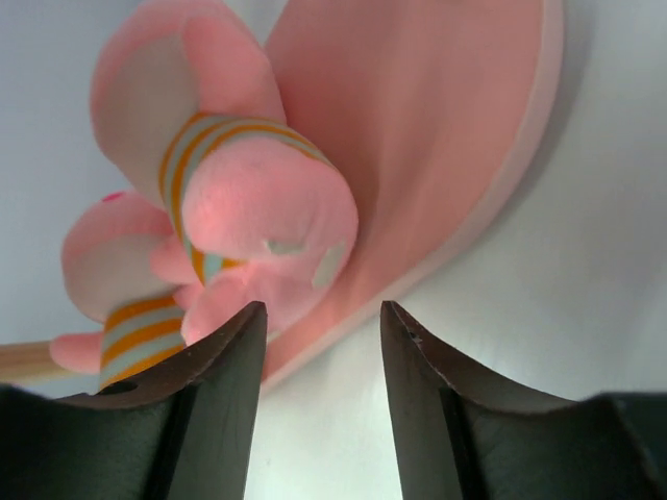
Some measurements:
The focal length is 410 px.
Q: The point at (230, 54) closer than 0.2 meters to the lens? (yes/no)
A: Yes.
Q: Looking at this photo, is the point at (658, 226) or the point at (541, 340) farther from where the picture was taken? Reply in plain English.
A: Ranking the point at (658, 226) and the point at (541, 340) by depth, the farther comes out as the point at (541, 340).
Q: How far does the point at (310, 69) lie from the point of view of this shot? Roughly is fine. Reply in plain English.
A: The z-distance from the camera to the point at (310, 69) is 0.21 meters.
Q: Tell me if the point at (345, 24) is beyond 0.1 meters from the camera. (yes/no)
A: Yes.
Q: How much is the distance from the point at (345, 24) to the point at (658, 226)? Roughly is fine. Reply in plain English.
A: The point at (345, 24) and the point at (658, 226) are 0.15 meters apart.
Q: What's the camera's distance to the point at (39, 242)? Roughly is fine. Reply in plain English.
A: The distance between the camera and the point at (39, 242) comes out to 0.52 meters.
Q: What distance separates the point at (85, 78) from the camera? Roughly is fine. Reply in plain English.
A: The camera sees the point at (85, 78) at a depth of 0.51 meters.
